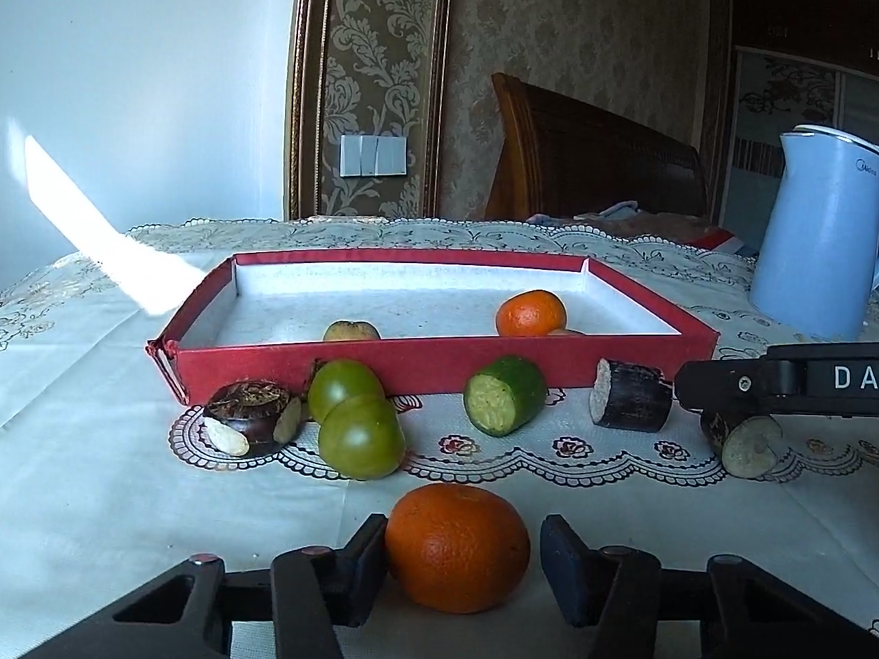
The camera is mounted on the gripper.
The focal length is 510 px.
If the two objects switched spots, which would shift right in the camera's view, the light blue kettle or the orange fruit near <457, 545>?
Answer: The orange fruit.
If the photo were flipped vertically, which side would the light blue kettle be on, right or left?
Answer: Right.
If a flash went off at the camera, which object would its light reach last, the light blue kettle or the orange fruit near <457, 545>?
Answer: The light blue kettle.
